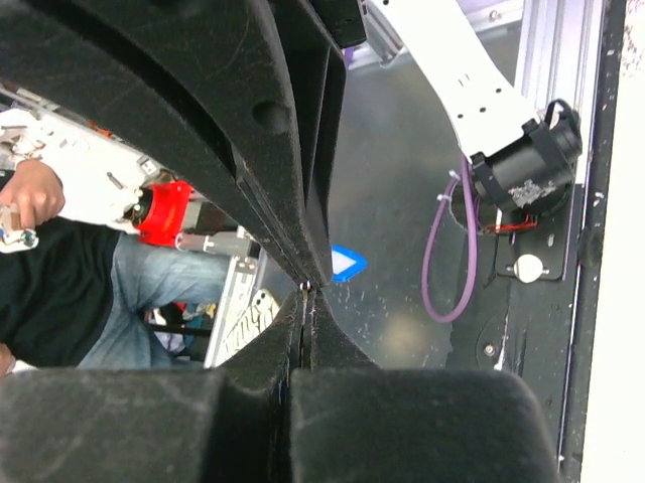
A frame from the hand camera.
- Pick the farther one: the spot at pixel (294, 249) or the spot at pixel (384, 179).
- The spot at pixel (384, 179)
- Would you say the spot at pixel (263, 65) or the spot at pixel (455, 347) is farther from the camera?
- The spot at pixel (455, 347)
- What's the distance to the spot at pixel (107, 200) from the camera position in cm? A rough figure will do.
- Roughly 85 cm
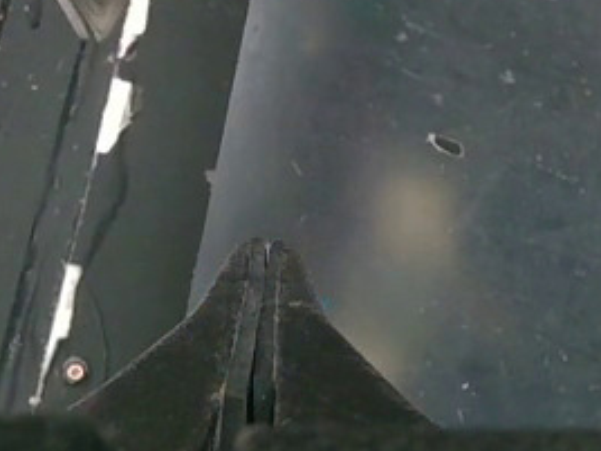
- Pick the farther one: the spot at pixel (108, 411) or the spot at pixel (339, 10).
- The spot at pixel (339, 10)
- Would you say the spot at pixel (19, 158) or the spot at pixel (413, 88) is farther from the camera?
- The spot at pixel (413, 88)
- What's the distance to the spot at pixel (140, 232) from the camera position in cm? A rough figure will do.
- Roughly 45 cm
